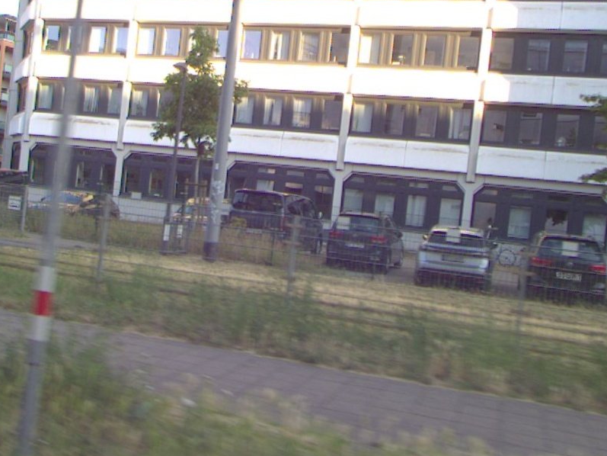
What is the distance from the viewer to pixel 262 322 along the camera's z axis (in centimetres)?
762

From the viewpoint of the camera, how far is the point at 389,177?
35.9m

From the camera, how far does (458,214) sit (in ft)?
116

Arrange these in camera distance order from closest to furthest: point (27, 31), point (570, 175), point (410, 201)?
point (570, 175)
point (410, 201)
point (27, 31)

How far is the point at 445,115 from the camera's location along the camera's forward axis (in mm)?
35342

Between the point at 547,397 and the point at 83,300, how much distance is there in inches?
199

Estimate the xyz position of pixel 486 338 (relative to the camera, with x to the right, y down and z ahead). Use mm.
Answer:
(1747, 1021, 7525)

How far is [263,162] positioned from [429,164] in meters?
8.10

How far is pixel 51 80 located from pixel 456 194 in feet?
74.3

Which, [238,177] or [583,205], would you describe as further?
[238,177]

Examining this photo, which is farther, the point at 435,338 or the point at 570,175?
the point at 570,175

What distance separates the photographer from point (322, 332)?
782cm

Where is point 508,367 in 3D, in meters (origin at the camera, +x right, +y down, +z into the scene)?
(1.88, 1.24, 7.24)

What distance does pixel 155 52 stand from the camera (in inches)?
1542

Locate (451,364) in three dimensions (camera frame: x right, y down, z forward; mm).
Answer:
(1349, 1213, 7177)

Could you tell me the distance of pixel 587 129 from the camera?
3383 centimetres

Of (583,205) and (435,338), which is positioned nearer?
(435,338)

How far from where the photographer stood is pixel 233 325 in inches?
292

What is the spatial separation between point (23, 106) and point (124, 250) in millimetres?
28033

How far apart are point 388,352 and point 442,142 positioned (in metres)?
28.2

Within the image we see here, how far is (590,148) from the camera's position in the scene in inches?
1331

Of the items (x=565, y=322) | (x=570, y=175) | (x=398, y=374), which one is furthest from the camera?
(x=570, y=175)

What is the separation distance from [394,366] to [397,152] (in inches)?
1138
